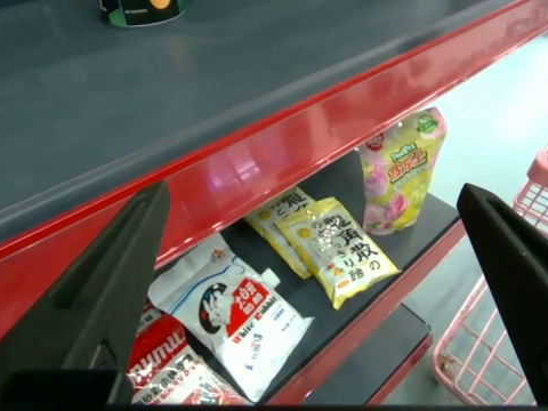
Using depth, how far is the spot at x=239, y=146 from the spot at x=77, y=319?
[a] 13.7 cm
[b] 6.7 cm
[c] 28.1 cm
[a]
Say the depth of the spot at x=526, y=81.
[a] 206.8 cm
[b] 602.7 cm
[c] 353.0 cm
[a]
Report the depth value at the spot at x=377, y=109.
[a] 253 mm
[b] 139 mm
[a]
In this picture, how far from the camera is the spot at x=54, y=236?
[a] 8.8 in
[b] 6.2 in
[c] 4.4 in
[b]
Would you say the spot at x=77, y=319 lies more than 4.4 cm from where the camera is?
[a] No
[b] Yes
[b]
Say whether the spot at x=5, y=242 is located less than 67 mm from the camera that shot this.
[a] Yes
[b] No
[b]
